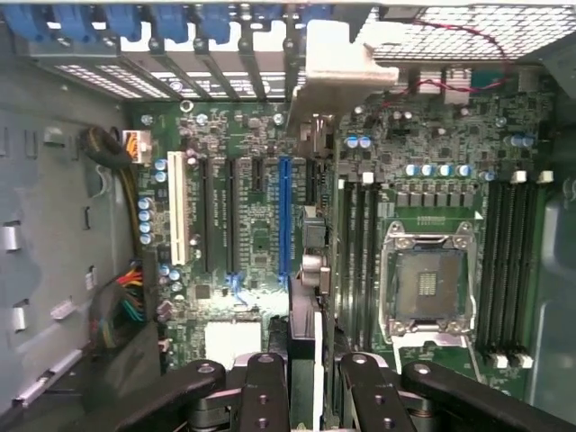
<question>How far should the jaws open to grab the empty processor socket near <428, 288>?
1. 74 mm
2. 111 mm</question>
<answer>1</answer>
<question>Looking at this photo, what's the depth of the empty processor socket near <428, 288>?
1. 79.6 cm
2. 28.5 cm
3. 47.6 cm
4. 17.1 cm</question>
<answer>2</answer>
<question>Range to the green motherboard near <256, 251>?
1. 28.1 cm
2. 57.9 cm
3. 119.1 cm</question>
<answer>1</answer>
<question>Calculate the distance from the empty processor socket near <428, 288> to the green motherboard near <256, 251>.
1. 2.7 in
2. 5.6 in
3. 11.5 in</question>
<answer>2</answer>
